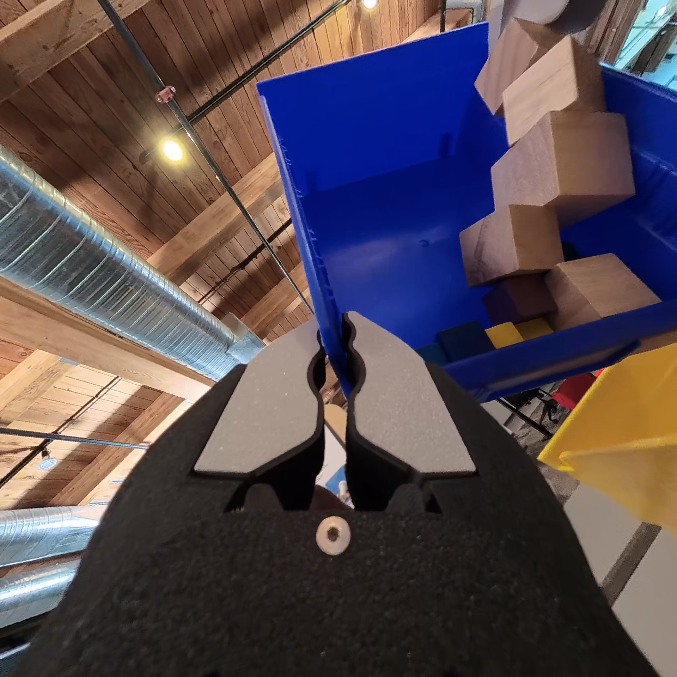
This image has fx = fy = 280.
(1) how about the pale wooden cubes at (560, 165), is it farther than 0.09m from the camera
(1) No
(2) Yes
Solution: 2
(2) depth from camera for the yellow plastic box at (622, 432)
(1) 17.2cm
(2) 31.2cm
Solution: 1
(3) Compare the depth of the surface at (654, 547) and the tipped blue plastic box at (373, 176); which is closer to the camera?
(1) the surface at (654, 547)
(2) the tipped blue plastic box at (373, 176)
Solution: 1
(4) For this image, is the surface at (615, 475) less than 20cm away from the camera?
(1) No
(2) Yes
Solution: 2
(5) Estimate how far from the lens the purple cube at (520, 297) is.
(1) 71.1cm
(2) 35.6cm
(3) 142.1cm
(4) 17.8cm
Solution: 4
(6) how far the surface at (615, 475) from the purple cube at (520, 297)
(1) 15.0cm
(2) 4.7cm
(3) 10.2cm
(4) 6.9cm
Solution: 3
